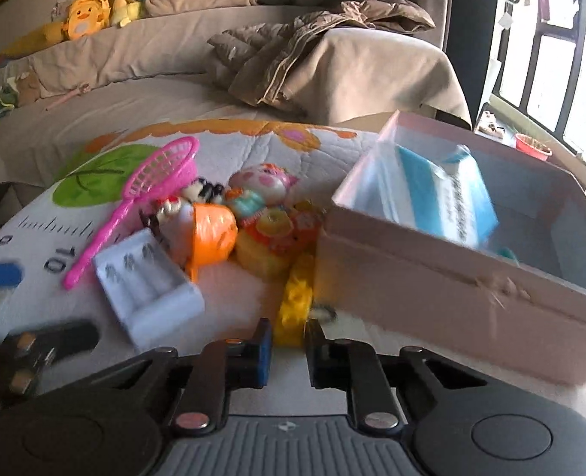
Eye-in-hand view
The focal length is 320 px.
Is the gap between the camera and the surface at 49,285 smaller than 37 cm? Yes
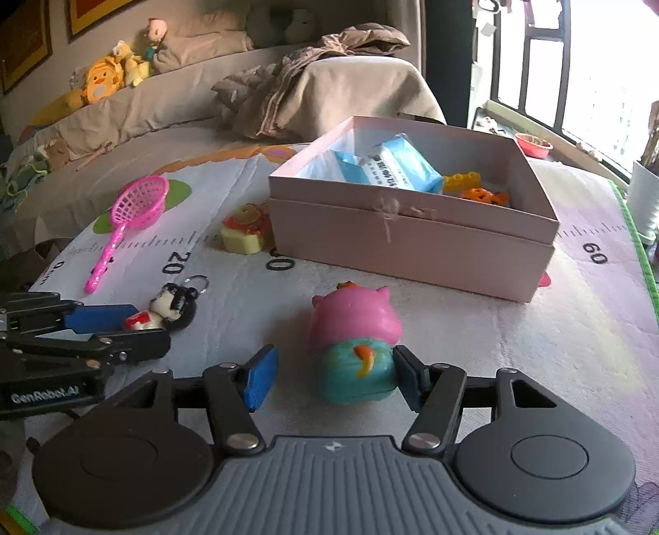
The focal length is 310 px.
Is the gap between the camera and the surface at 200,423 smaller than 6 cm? No
